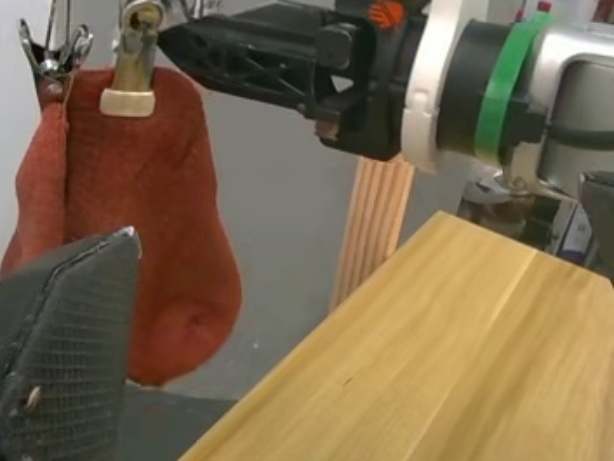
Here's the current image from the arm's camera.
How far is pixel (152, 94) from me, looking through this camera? 9.6 inches
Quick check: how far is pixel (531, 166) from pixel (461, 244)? 14.5 inches
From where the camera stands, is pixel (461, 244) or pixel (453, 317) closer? Pixel (453, 317)
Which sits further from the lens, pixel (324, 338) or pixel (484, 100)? Pixel (324, 338)
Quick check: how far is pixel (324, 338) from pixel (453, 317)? 4.0 inches
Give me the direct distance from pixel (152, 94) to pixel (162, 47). 0.7 inches
